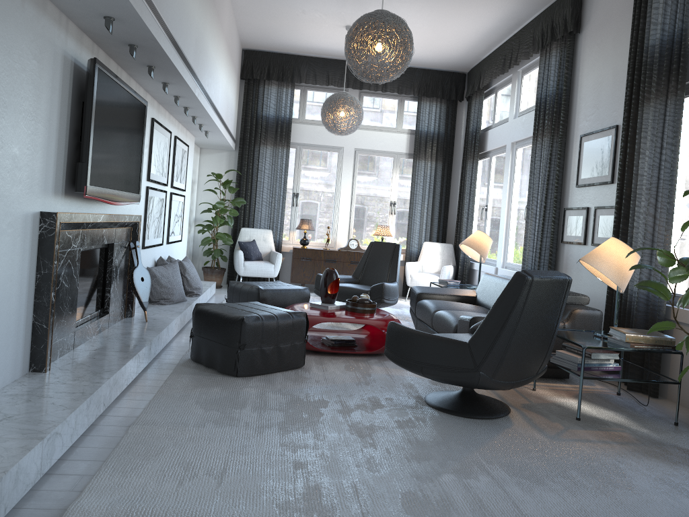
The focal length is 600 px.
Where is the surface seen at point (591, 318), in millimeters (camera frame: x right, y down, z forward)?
(1657, 564, 3996)

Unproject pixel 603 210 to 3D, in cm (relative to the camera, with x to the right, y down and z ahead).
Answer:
(210, -20, 483)

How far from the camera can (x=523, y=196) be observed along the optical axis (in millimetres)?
6657

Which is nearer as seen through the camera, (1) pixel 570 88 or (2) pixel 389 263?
(1) pixel 570 88

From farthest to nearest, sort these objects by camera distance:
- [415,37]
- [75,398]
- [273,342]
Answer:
1. [415,37]
2. [273,342]
3. [75,398]

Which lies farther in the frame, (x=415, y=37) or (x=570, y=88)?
(x=415, y=37)

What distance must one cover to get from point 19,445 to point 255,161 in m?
6.59

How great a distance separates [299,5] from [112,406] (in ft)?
16.2

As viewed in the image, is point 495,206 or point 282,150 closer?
point 495,206

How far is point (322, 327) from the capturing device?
5520 millimetres

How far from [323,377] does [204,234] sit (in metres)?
5.10

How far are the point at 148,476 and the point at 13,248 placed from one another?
1.16 metres

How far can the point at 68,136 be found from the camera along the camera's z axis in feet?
10.2

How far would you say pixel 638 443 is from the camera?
2944 millimetres

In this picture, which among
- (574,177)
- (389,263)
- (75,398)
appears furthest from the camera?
(389,263)

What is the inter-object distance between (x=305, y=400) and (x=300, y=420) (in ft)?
1.08

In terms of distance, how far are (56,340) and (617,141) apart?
4.21m

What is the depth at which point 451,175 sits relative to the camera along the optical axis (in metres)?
8.67

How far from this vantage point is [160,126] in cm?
520

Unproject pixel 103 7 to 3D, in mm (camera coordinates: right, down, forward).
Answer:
(-1126, -1058, 2782)

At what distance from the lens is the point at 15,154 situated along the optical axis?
8.26 feet

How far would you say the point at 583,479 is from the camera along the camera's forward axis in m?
2.44

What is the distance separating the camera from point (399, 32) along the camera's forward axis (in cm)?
414
